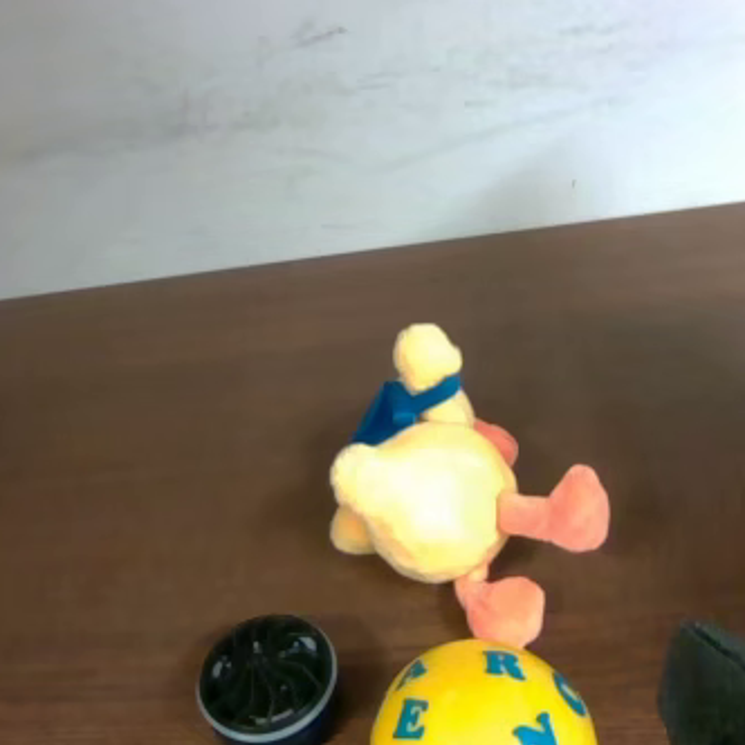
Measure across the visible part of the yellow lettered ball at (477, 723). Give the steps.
True size ≈ 6.4 cm
Endpoints: (375, 723), (591, 723)
Apparent size = 591 − 375 = 216 px
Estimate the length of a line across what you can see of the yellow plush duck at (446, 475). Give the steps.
True size ≈ 9.7 cm
Endpoints: (367, 425), (560, 546)
Apparent size = √((560 − 367)² + (546 − 425)²) = 228 px
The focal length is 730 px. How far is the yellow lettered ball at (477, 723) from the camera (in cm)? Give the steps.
Distance = focal length × true size ÷ apparent size = 730 × 6.4 ÷ 216 = 21.6 cm
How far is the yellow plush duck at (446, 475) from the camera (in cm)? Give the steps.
Distance = focal length × true size ÷ apparent size = 730 × 9.7 ÷ 228 = 31.1 cm
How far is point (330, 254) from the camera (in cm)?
62.4
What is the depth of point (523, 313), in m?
0.492
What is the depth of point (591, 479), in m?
0.272
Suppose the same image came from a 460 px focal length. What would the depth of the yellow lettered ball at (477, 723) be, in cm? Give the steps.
Distance = focal length × true size ÷ apparent size = 460 × 6.4 ÷ 216 = 13.6 cm
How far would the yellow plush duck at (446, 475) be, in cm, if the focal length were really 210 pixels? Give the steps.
Distance = focal length × true size ÷ apparent size = 210 × 9.7 ÷ 228 = 8.9 cm
